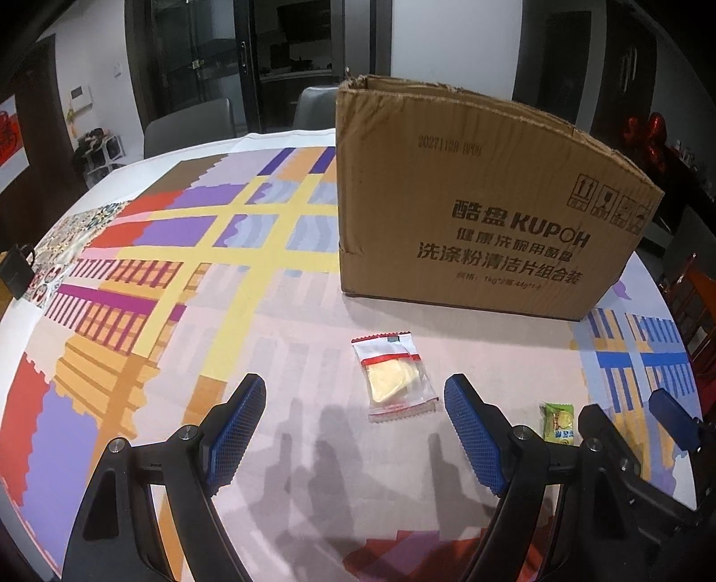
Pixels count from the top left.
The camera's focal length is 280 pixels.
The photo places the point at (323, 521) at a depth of 4.6 in.
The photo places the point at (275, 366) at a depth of 7.1 in.
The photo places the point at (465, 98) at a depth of 7.4 in.
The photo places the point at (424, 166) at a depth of 4.9 in.
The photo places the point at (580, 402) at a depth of 6.0 in.
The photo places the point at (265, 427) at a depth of 6.0 in.
